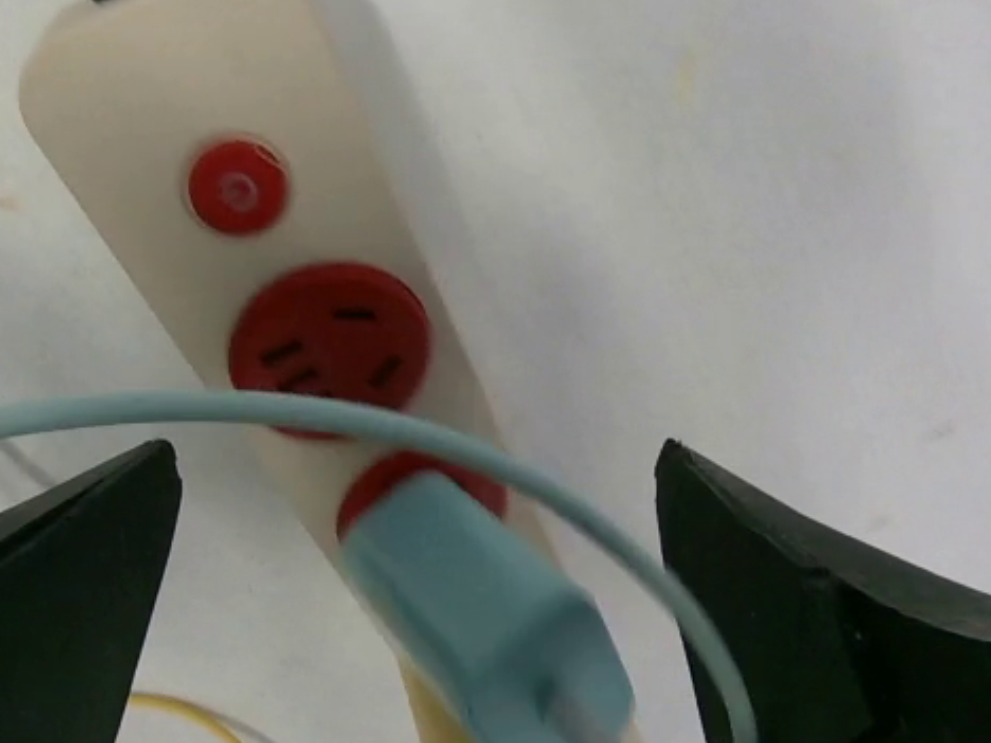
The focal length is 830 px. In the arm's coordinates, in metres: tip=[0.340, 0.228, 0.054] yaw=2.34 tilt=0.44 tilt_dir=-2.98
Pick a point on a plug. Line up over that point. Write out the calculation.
Plug: at (483, 617)
Where the gripper would land: (399, 427)
Error right in the picture ≈ 0.004 m
Error up in the picture ≈ -0.006 m
Picture right, in the arm's axes = (cos(yaw), sin(yaw)) = (cos(2.34), sin(2.34)) = (-0.696, 0.718)
Picture up, in the arm's axes = (-sin(yaw), cos(yaw)) = (-0.718, -0.696)
Move = error right * picture right + error up * picture up = 0.004 * (-0.696, 0.718) + (-0.006) * (-0.718, -0.696) = (0.002, 0.007) m
New position = tip + move = (0.340, 0.228) + (0.002, 0.007) = (0.342, 0.235) m
Length of the move = sqrt(0.002^2 + 0.007^2) = 0.007 m
Lined up already (within 0.02 m)? 0.007 < 0.02, so yes
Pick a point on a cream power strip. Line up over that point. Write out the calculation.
Cream power strip: at (193, 109)
Where the gripper would land: (399, 427)
Error right in the picture ≈ -0.029 m
Error up in the picture ≈ 0.062 m
Picture right, in the arm's axes = (cos(yaw), sin(yaw)) = (cos(2.34), sin(2.34)) = (-0.696, 0.718)
Picture up, in the arm's axes = (-sin(yaw), cos(yaw)) = (-0.718, -0.696)
Move = error right * picture right + error up * picture up = -0.029 * (-0.696, 0.718) + 0.062 * (-0.718, -0.696) = (-0.024, -0.064) m
New position = tip + move = (0.340, 0.228) + (-0.024, -0.064) = (0.316, 0.164) m
Length of the move = sqrt((-0.024)^2 + (-0.064)^2) = 0.068 m
Lined up already (within 0.02 m)? 0.068 >= 0.02, so no
